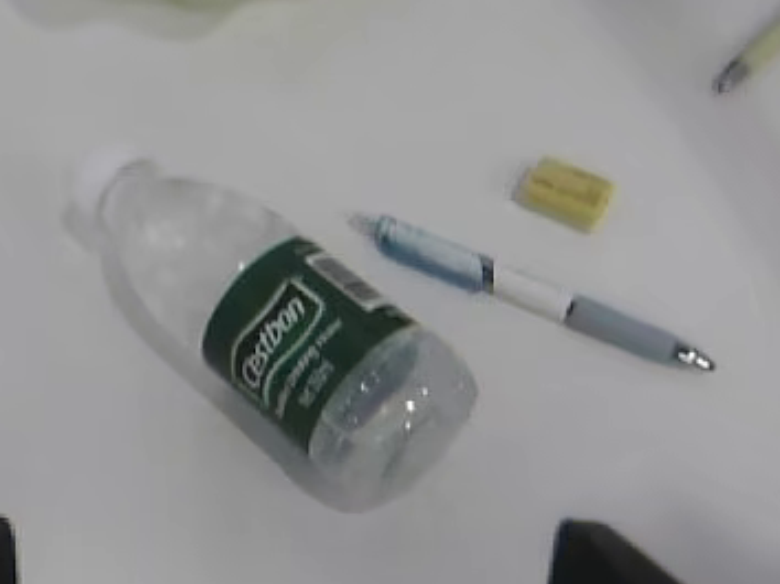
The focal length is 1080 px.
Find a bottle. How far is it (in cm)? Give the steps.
Location: (355, 382)
Edges: (207, 365), (320, 250)
Apparent size = √((320 − 207)² + (365 − 250)²) = 161 px
True size ≈ 5.6 cm
Distance from the camera = focal length × true size / apparent size = 1080 × 5.6 / 161 = 37.6 cm
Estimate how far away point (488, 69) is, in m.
0.501
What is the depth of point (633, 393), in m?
0.398
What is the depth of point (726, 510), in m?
0.370
